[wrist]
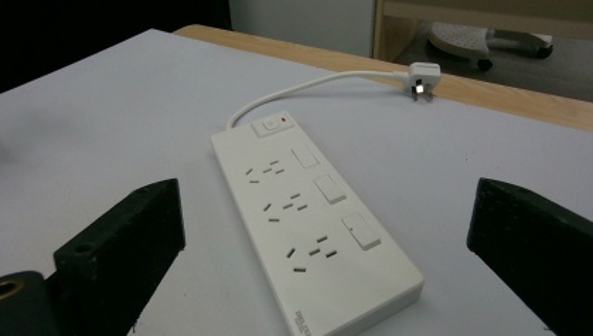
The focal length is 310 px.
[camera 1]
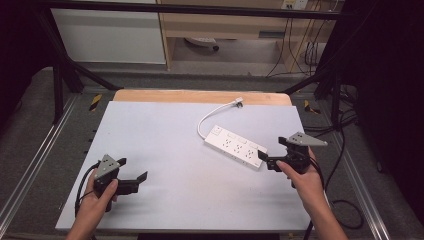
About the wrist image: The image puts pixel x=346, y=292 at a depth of 182 mm.
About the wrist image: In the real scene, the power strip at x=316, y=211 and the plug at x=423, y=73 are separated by 223 mm, point to point.
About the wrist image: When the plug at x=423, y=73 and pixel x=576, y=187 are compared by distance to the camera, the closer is pixel x=576, y=187.
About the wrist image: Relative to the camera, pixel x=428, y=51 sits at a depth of 1742 mm.
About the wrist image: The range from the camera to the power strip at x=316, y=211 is 225 mm.
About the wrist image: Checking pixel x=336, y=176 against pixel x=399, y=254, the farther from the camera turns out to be pixel x=336, y=176.
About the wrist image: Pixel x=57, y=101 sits 440 mm from the camera.
